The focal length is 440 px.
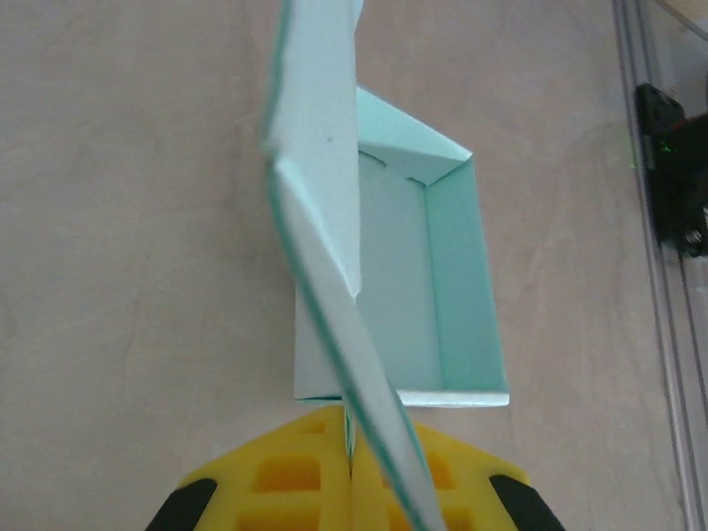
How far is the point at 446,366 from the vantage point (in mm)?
235

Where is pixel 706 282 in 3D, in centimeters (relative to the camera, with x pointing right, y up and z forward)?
(34.8, -1.5, 41.7)

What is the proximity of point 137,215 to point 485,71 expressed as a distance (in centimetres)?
31.1

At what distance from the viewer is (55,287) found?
0.190m

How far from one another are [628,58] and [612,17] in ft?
0.207

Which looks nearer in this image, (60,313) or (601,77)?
(60,313)

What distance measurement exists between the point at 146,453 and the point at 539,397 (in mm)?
235

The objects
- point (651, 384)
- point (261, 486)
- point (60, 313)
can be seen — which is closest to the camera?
point (261, 486)

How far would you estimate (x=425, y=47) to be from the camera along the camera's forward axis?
352 mm

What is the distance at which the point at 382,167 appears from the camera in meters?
0.264

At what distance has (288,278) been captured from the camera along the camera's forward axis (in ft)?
0.781

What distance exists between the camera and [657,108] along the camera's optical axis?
0.475m

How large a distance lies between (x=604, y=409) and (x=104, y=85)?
0.378 m

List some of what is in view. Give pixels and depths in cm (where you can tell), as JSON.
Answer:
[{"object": "lid", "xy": [322, 145]}, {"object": "tray", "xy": [456, 300], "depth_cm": 24.1}]

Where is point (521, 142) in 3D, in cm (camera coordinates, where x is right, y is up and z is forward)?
(14.7, 10.5, 36.5)

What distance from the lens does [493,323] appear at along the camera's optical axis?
0.221 m

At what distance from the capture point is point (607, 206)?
389 mm

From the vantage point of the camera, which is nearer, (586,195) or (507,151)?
(507,151)
